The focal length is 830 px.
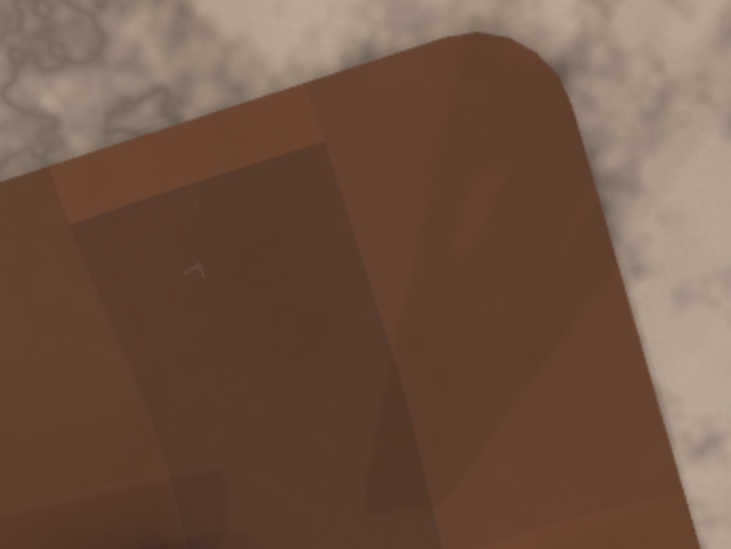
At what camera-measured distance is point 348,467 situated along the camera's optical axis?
0.138 m

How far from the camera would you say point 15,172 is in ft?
0.452

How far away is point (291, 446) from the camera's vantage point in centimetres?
13.8

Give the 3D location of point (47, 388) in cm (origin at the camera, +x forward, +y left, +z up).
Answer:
(13.8, 5.3, -1.9)

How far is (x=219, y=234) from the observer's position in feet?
0.450

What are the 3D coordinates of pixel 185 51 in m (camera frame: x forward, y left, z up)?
(0.137, 0.029, 0.036)

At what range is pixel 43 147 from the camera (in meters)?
0.138

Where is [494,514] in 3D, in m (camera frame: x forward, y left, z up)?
(0.138, -0.022, -0.041)

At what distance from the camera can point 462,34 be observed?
0.136m

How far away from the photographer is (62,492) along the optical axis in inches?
5.44

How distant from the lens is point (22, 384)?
0.452 feet

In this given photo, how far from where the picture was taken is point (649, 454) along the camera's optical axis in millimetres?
138
